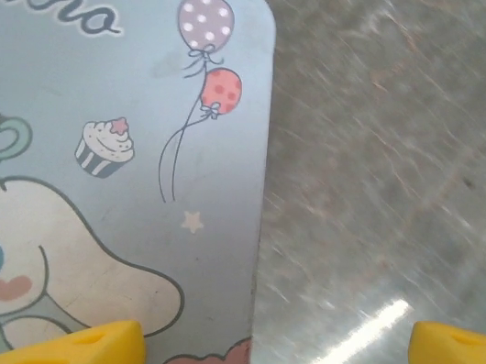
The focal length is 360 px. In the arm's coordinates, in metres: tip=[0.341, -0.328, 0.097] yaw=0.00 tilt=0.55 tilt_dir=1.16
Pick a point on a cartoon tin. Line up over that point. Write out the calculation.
Cartoon tin: pixel (121, 167)
Spot straight below the gripper: (237, 285)
Gap right in the picture ≈ -0.039 m
Gap up in the picture ≈ 0.045 m
Picture right, in the arm's axes = (cos(yaw), sin(yaw)) = (cos(0.00), sin(0.00)) = (1.000, 0.000)
Picture up, in the arm's axes = (-sin(yaw), cos(yaw)) = (0.000, 1.000)
Move = gap right × picture right + gap up × picture up = -0.039 × (1.000, 0.000) + 0.045 × (0.000, 1.000) = (-0.039, 0.045) m
New position = tip + move = (0.341, -0.328) + (-0.039, 0.045) = (0.302, -0.283) m
Length of the move = √((-0.039)² + 0.045²) = 0.060 m
Lined up before the move (within 0.02 m)? 0.060 ≥ 0.02, so no
